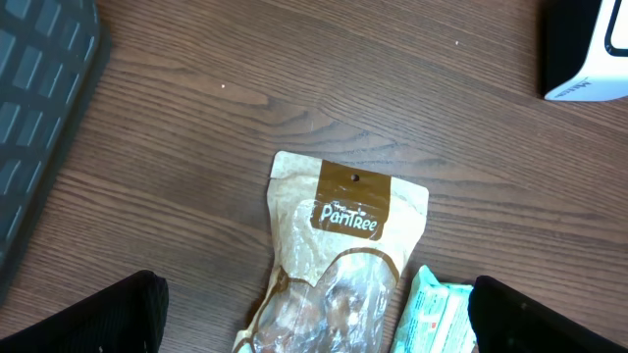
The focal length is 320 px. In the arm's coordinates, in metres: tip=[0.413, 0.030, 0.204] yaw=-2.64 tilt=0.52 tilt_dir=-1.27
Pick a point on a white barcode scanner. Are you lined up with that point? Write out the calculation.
White barcode scanner: at (585, 69)
Where the gripper would land: (289, 226)
Offset right in the picture ~ 0.256 m
Offset up in the picture ~ 0.141 m
Picture right, in the arm's axes = (cos(yaw), sin(yaw)) = (cos(-2.64), sin(-2.64)) = (-0.877, -0.481)
Picture up, in the arm's axes = (-sin(yaw), cos(yaw)) = (0.481, -0.877)
Move = offset right * picture right + offset up * picture up = 0.256 * (-0.877, -0.481) + 0.141 * (0.481, -0.877) = (-0.157, -0.247) m
New position = tip + move = (0.413, 0.030) + (-0.157, -0.247) = (0.256, -0.217) m
Length of the move = sqrt((-0.157)**2 + (-0.247)**2) = 0.293 m
Lined up (within 0.02 m)? 0.293 >= 0.02, so no
